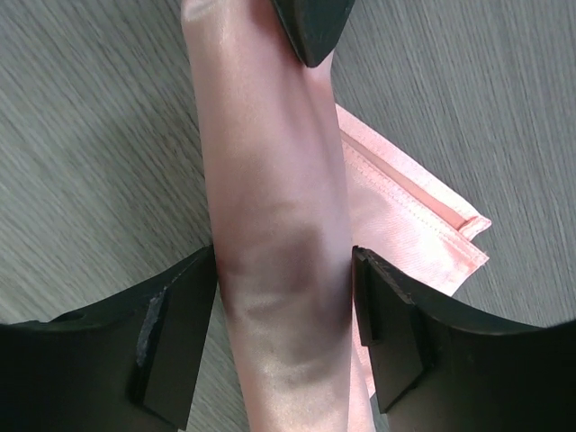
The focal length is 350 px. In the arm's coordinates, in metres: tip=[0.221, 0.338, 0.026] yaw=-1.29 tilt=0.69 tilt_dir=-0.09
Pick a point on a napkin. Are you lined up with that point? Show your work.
Napkin: pixel (278, 225)
Going straight down, the gripper lands at: (282, 258)
Error right in the picture ≈ -0.008 m
Error up in the picture ≈ 0.022 m
Picture right, in the arm's axes = (cos(yaw), sin(yaw)) = (cos(-1.29), sin(-1.29)) = (0.277, -0.961)
Picture up, in the arm's axes = (-sin(yaw), cos(yaw)) = (0.961, 0.277)
Move = error right × picture right + error up × picture up = -0.008 × (0.277, -0.961) + 0.022 × (0.961, 0.277) = (0.019, 0.014) m
Target = tip + move = (0.221, 0.338) + (0.019, 0.014) = (0.240, 0.352) m
Length of the move = √(0.019² + 0.014²) = 0.024 m
Lined up (within 0.02 m)? 0.024 ≥ 0.02, so no
